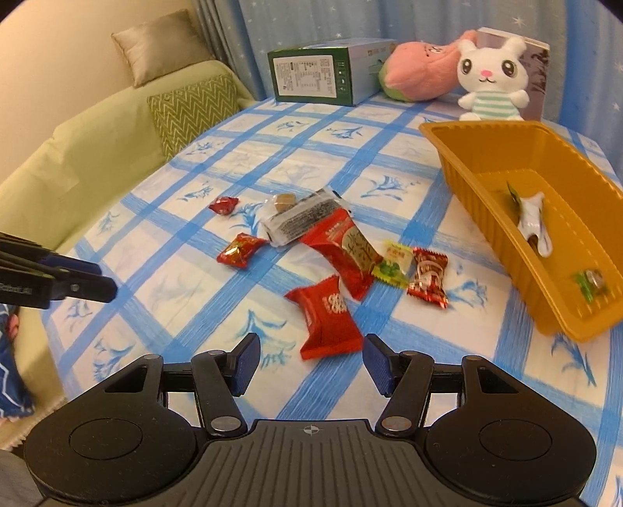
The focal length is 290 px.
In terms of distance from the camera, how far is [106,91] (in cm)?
94.7

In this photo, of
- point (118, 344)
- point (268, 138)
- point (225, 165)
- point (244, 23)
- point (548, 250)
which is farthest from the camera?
point (244, 23)

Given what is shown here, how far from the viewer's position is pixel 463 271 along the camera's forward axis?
0.231 meters

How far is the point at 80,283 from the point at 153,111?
1234 mm

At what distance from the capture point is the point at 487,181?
298 millimetres

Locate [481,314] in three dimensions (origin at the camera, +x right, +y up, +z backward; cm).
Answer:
(13.6, -3.5, -20.1)

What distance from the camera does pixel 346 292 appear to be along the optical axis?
0.780 ft

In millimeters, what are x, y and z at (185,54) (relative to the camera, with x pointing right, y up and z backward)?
(-615, 1065, -1048)

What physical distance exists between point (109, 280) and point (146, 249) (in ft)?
0.526

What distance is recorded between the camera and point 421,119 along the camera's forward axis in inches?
17.27

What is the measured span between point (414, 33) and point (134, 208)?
816mm

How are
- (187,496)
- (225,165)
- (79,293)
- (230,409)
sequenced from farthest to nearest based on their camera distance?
1. (225,165)
2. (79,293)
3. (230,409)
4. (187,496)

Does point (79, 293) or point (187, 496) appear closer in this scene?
point (187, 496)

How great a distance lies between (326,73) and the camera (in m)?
0.477

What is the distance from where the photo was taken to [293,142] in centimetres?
42.7

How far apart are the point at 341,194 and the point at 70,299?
0.377m

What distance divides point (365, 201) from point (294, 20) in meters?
1.043

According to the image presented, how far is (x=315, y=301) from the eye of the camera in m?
0.206

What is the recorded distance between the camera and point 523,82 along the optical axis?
28.2cm

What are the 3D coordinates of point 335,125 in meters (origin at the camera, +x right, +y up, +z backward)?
(0.043, 0.243, -0.450)

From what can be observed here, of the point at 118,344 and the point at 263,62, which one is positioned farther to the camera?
the point at 263,62

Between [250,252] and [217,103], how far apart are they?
44.85 inches

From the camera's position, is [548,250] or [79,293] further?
[548,250]
